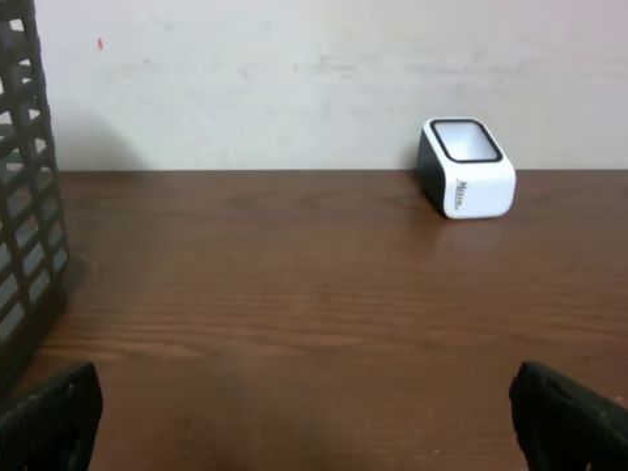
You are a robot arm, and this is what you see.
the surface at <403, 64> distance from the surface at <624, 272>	35.1 centimetres
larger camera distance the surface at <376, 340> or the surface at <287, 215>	the surface at <287, 215>
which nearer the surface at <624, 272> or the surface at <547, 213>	the surface at <624, 272>
